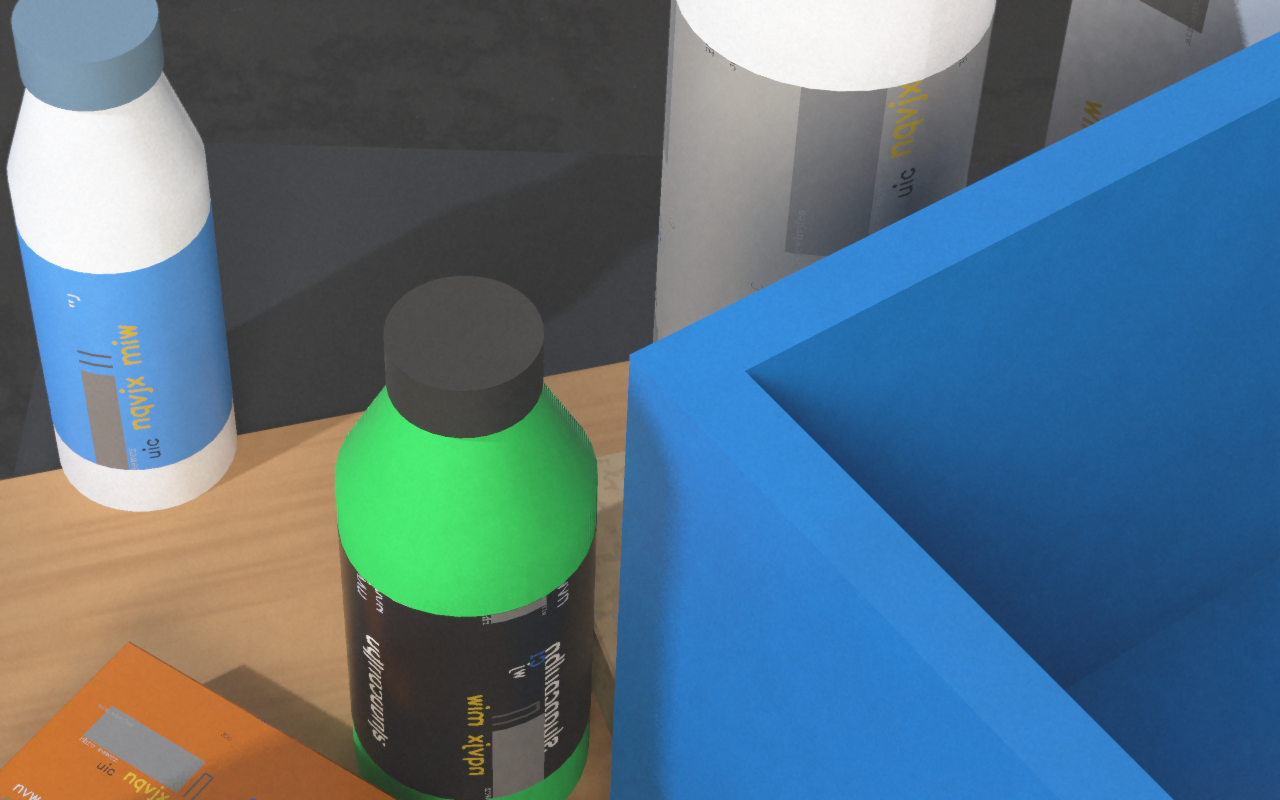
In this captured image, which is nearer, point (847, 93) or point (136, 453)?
point (847, 93)

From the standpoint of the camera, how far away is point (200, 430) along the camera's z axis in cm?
63.8

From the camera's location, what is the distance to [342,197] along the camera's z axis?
2.391 ft

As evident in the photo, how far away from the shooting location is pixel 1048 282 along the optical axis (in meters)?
0.50

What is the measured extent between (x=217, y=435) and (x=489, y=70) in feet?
3.92

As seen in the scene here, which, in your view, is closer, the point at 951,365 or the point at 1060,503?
the point at 951,365

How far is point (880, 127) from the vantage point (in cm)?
57.1

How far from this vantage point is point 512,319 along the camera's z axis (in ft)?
1.69

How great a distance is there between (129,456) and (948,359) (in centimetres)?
22.6

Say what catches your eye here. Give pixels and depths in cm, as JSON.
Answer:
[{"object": "bottle", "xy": [468, 557], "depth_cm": 52.2}]

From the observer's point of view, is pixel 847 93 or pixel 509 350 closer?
pixel 509 350

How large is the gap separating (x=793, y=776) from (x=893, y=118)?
0.16m

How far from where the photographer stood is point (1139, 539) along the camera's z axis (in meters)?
0.59

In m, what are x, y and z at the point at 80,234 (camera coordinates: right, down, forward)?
(-0.119, -0.035, 0.582)

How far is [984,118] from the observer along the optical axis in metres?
1.80

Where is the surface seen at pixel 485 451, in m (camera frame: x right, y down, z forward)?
(-0.029, 0.010, 0.515)

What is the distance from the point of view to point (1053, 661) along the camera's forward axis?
60.5 cm

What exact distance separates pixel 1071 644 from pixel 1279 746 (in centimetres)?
5.3
